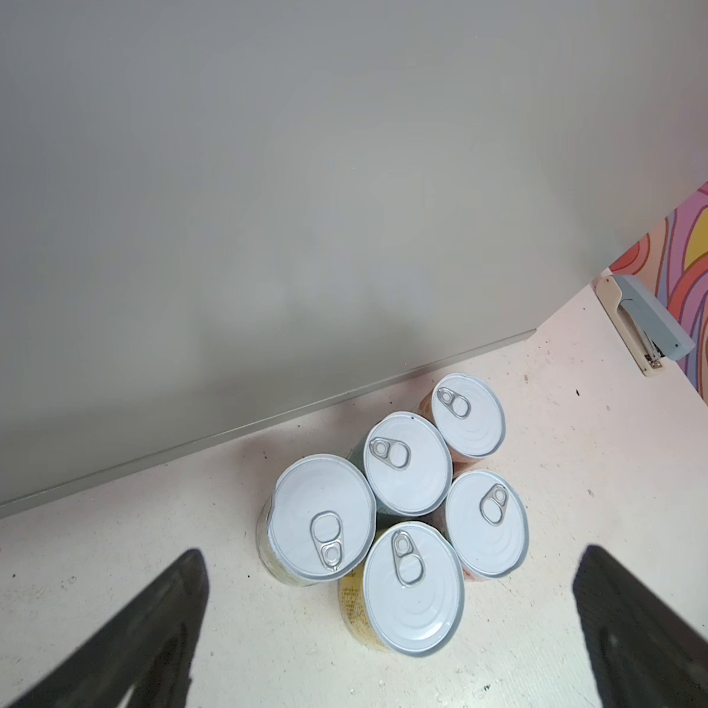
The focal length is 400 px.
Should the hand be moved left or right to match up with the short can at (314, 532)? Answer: left
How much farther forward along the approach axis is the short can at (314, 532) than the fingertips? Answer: about 12.0 cm
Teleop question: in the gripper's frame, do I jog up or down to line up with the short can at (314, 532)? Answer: down
